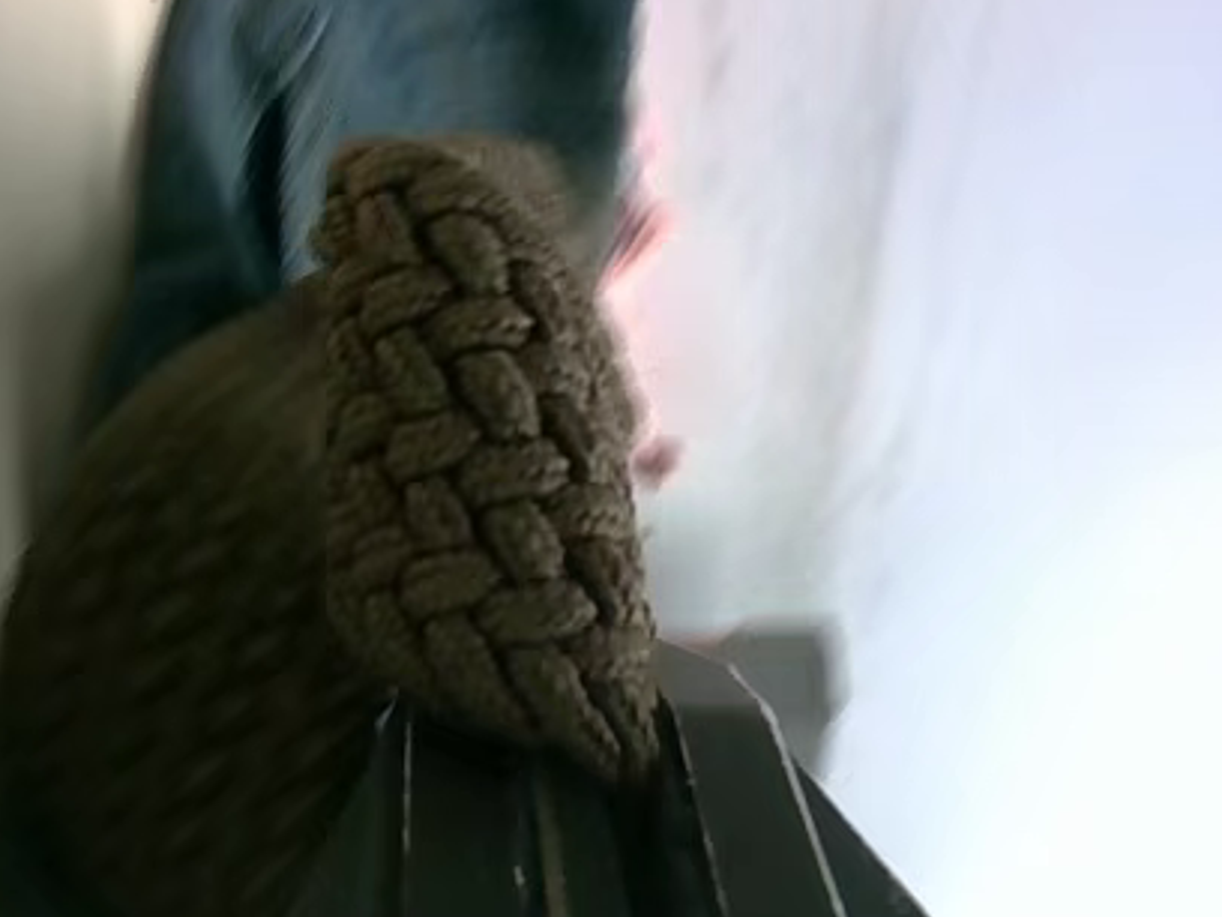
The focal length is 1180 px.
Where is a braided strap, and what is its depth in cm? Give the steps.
Pixel: (480, 528)
Endpoints: (329, 467), (628, 457)
Apparent size = sqrt((628 - 329)^2 + (467 - 457)^2) = 299 px
True size ≈ 1.9 cm
Depth = focal length * true size / apparent size = 1180 * 1.9 / 299 = 7.5 cm
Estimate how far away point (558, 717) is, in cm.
6.9
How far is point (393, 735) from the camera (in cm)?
7.2
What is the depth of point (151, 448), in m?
0.096
